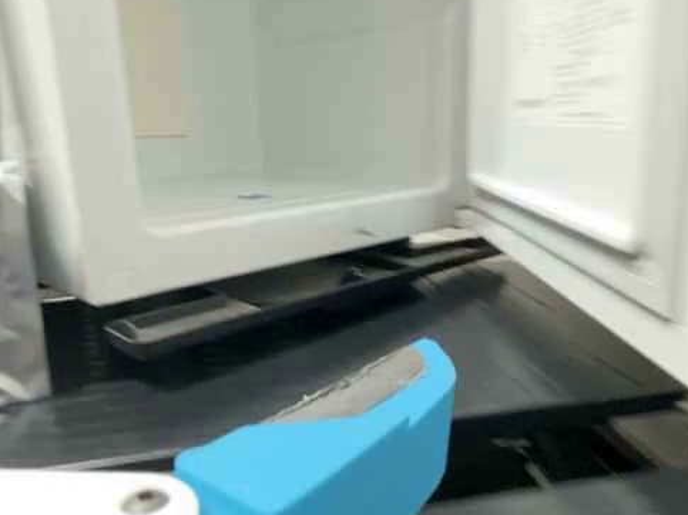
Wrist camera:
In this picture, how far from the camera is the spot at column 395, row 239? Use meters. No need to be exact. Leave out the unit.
0.48
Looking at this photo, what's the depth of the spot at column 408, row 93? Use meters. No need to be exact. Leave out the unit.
0.53
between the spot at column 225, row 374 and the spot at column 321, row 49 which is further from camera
spot at column 321, row 49
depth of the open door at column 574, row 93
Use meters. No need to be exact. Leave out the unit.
0.30
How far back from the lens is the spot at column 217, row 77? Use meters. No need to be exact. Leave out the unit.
0.67
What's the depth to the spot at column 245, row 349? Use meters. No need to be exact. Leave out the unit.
0.37
